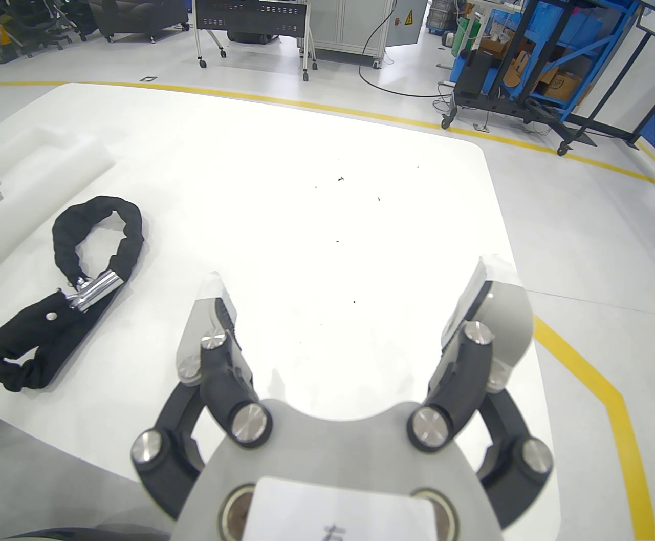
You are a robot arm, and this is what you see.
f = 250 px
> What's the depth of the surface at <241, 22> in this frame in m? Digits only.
2.24
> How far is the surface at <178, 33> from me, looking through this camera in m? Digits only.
3.25
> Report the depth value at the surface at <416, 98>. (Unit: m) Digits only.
2.33
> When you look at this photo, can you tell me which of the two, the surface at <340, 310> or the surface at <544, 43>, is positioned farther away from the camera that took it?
surface at <544, 43>
